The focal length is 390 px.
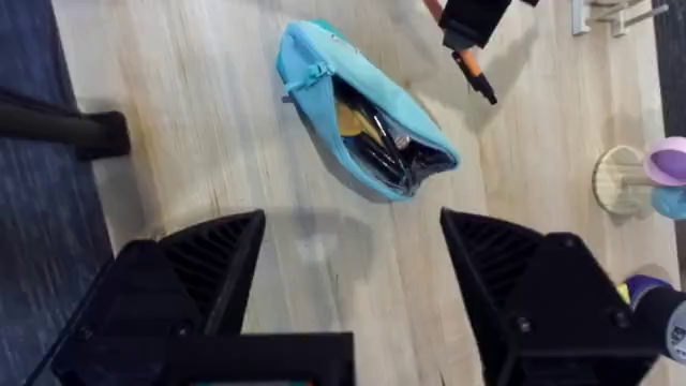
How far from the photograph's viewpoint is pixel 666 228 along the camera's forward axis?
1.970ft

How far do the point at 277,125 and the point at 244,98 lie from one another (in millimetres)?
47

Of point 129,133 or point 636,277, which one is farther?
point 636,277

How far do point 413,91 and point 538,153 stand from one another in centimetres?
20.0

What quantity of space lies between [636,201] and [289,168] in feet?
1.65

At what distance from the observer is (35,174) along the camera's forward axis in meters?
1.13

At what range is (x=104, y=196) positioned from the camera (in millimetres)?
415

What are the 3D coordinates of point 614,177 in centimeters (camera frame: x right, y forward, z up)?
(38.2, 56.1, 1.5)

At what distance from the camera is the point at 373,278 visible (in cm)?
49.2

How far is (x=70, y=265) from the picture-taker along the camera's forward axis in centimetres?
115.7

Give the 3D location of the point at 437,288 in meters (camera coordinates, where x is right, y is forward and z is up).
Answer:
(0.118, 0.514, -0.133)

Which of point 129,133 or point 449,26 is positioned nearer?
point 449,26

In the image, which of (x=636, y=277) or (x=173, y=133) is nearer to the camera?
(x=173, y=133)

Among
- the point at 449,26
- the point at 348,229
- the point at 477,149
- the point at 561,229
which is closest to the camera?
the point at 449,26

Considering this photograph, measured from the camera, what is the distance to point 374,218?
0.49 meters

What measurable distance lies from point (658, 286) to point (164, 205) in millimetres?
670

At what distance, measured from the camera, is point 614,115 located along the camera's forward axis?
1.858 feet

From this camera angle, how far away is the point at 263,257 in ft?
1.50

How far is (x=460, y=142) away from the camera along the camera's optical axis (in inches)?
20.07

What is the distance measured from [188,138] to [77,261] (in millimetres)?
997

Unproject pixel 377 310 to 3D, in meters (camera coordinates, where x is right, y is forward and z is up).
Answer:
(0.038, 0.496, -0.155)

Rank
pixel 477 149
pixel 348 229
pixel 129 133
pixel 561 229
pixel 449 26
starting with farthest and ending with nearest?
pixel 561 229, pixel 477 149, pixel 348 229, pixel 129 133, pixel 449 26

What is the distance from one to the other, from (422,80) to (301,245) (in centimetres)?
25.3
